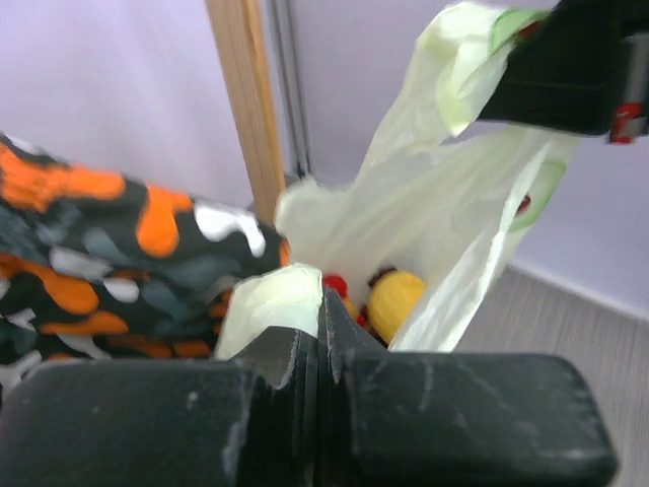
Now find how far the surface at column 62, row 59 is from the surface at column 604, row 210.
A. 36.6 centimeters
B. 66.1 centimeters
B
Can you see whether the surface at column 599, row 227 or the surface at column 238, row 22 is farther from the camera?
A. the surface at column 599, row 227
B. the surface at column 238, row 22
A
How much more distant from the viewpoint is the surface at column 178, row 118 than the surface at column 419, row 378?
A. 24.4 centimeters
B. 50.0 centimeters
B
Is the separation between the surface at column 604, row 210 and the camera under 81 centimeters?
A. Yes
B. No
A
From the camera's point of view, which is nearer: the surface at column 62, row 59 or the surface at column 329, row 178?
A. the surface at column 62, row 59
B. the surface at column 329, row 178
A
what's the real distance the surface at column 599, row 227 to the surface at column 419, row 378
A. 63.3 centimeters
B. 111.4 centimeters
A
